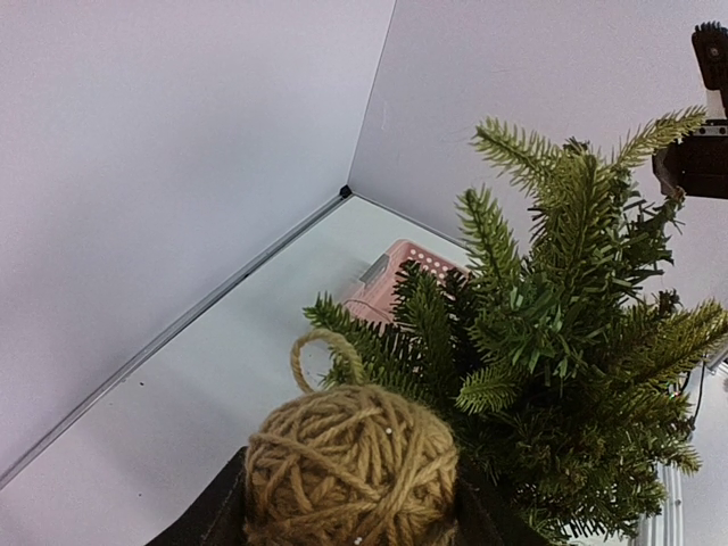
Suppose the camera were aimed squarely at the tan twine ball. Which way, left or right, should it pan to center the tree?
=> Right.
Suppose the tree gets nudged to the right in the picture; would it end up more centred?
=> No.
A robot ignoring depth compares the image sizes of the tan twine ball and the tree. Would it underestimate or overestimate the true size of the tan twine ball relative to the tree?
=> Overestimate.
If the two objects were slid sideways until they lined up along the camera's line of sight, which would block the other from view, the tree or the tan twine ball?
=> The tan twine ball.
Treating the image as a 2D array with row 0 at the bottom, is the tan twine ball in a higher-numbered row than the tree?
=> No.
